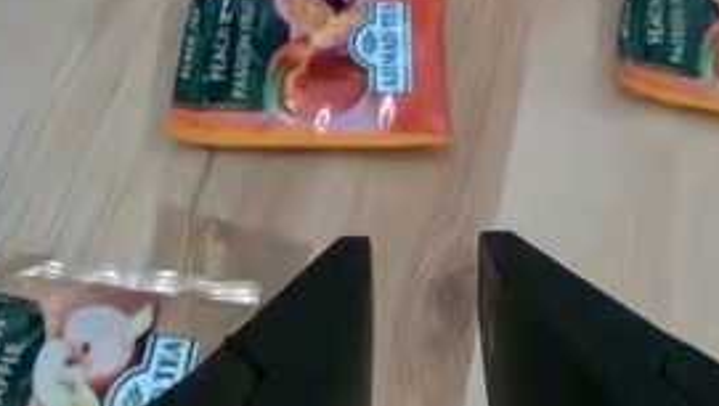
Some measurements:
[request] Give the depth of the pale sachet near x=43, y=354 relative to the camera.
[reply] 7.7 in
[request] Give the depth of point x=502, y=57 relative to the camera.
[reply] 9.7 in
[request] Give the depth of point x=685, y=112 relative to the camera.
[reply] 9.5 in
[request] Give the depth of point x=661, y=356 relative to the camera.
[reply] 2.9 in
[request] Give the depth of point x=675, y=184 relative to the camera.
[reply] 9.1 in
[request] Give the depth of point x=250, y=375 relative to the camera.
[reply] 2.8 in
